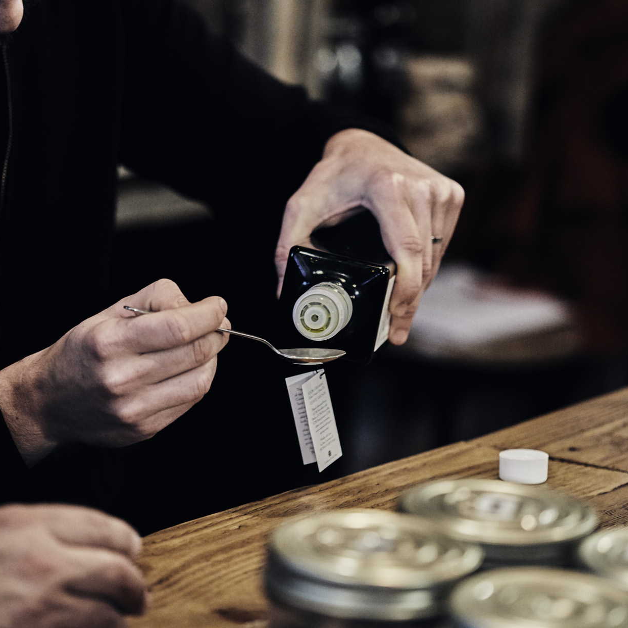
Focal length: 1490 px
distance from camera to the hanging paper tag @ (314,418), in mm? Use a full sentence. Along the camera's viewing axis, the hanging paper tag @ (314,418) is 1082 mm out.
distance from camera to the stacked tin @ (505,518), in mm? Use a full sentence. Along the camera's viewing axis, the stacked tin @ (505,518) is 825 mm out.
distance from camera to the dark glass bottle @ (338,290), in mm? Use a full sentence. Along the camera's viewing axis, the dark glass bottle @ (338,290) is 1072 mm out.
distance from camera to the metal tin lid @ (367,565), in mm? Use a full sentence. Along the camera's viewing axis, the metal tin lid @ (367,565) is 762 mm out.
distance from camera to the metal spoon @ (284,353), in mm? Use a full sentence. Along the camera's viewing axis, the metal spoon @ (284,353) is 1069 mm out.
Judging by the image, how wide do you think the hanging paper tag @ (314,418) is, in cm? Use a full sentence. Side to side, the width of the hanging paper tag @ (314,418) is about 2.7 cm.
